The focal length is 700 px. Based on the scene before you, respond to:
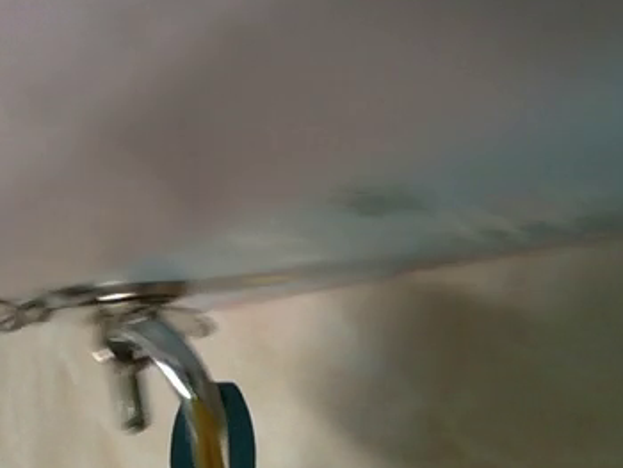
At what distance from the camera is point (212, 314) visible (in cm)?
15.4

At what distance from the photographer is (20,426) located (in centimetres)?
26.5

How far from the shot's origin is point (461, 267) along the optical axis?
0.336 ft

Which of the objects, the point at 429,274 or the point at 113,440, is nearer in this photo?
the point at 429,274

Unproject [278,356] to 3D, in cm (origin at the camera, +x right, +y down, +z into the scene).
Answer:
(-0.6, 2.4, 13.4)

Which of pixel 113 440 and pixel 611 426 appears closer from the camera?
pixel 611 426

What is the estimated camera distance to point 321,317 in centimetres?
12.5

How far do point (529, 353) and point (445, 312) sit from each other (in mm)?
14

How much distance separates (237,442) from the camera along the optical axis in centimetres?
9.2

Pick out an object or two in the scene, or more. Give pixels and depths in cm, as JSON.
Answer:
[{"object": "padlock", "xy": [214, 461], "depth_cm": 8.6}]

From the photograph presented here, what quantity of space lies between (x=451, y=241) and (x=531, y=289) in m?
0.013

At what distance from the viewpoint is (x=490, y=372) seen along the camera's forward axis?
98 millimetres

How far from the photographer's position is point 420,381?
0.351ft

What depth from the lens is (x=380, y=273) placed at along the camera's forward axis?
0.114 meters

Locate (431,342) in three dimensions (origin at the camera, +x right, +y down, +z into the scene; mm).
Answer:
(17, 16, 106)

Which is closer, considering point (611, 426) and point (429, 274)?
point (611, 426)
